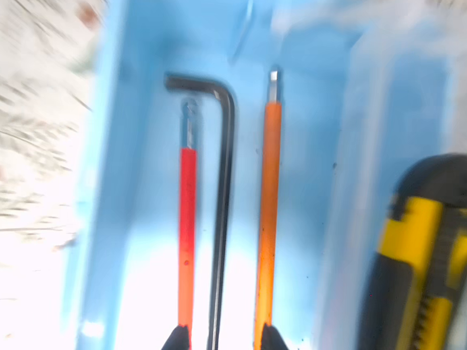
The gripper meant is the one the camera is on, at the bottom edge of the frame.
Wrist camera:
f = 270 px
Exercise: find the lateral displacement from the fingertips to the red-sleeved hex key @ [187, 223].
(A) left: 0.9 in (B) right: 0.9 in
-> (A) left: 0.9 in
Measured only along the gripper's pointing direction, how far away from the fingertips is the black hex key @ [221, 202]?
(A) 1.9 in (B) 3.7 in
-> (B) 3.7 in
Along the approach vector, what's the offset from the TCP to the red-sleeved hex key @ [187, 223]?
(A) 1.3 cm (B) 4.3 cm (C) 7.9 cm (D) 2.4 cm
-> (C) 7.9 cm
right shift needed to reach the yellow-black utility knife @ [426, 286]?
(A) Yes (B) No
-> (A) Yes
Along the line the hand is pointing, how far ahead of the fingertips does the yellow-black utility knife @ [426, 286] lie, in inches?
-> 0.6 in.
